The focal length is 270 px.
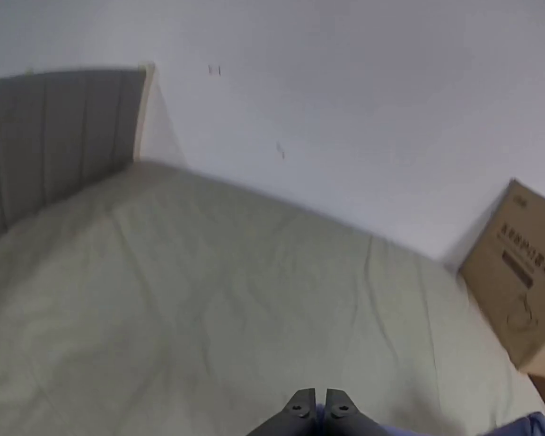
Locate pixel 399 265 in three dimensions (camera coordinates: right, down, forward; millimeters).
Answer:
(423, 150, 822)

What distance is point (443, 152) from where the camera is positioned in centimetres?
85.8

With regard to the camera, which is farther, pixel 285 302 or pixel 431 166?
pixel 431 166

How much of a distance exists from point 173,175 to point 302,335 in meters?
0.751

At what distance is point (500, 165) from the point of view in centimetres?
81.3

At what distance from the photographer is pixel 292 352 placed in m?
0.407

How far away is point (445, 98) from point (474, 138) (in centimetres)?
19.3

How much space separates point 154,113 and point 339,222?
84.9 centimetres

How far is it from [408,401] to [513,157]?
3.424 ft

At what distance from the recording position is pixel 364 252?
2.696ft

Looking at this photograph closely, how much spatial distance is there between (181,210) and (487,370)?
937mm

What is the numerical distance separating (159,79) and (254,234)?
29.56 inches

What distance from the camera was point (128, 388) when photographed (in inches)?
11.02

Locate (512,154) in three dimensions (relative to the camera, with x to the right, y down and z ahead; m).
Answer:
(0.930, -0.320, 0.780)

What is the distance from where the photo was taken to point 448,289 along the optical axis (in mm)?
787

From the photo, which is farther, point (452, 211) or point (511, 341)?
point (452, 211)

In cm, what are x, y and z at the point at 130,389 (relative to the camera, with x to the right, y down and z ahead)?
(-20.1, 21.0, 27.9)

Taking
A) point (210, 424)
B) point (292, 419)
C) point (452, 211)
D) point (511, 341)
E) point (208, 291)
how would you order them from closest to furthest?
1. point (292, 419)
2. point (210, 424)
3. point (208, 291)
4. point (511, 341)
5. point (452, 211)

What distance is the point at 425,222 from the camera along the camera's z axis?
0.976m

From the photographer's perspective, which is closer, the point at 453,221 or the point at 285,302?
the point at 285,302

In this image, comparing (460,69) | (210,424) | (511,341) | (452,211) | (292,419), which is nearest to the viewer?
(292,419)

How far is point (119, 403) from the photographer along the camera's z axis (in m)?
0.256

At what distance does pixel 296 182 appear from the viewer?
101.5cm
